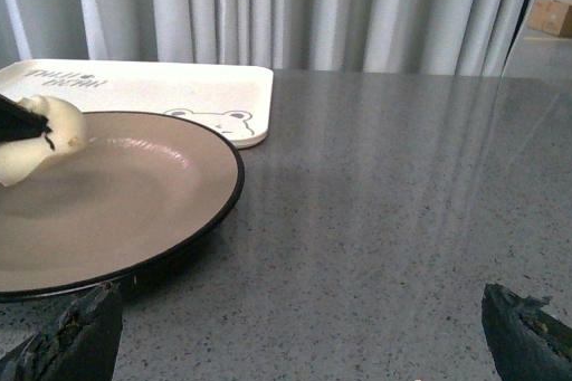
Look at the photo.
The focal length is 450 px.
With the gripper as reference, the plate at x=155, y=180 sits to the left.
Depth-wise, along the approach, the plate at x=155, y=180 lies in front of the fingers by twenty-two centimetres.
